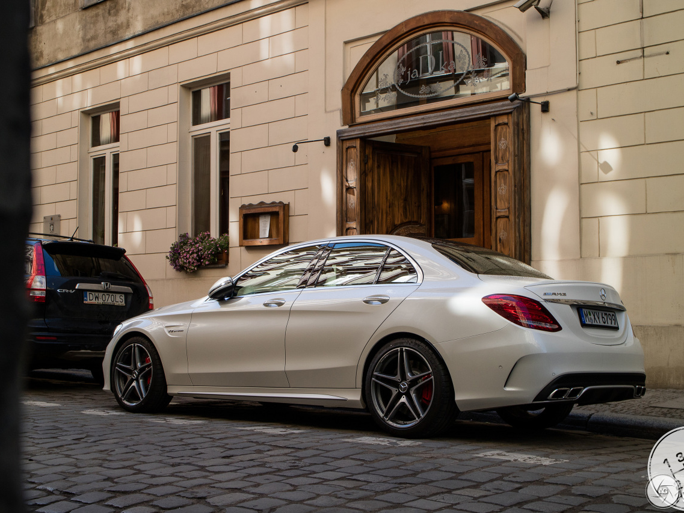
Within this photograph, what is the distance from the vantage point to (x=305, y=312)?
5.80 m

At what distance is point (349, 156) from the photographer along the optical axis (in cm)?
1124

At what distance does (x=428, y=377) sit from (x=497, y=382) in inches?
19.4

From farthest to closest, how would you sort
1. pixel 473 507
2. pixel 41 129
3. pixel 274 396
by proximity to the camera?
pixel 41 129
pixel 274 396
pixel 473 507

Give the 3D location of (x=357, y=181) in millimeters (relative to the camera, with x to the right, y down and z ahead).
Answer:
(225, -1072, 11076)

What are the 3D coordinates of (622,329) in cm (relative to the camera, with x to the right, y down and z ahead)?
(193, 50, 528)

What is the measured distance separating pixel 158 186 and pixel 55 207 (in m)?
3.61

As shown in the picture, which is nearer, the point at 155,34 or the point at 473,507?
the point at 473,507

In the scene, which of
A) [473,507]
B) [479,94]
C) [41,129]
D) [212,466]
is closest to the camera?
[473,507]

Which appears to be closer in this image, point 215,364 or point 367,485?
point 367,485

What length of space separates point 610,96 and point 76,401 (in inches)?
263

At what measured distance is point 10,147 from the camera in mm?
932

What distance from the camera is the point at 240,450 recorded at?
15.3ft

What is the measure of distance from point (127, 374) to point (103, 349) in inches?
72.7

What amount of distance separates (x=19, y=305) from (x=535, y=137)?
907cm

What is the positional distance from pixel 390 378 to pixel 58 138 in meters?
13.3

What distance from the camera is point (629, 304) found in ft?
27.7

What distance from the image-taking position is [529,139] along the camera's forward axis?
945cm

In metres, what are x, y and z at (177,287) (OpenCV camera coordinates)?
(-2.84, 0.53, 13.35)

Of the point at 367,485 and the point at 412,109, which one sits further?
the point at 412,109

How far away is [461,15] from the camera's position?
10.2 m

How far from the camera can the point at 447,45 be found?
10.4 meters

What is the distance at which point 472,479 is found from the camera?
151 inches
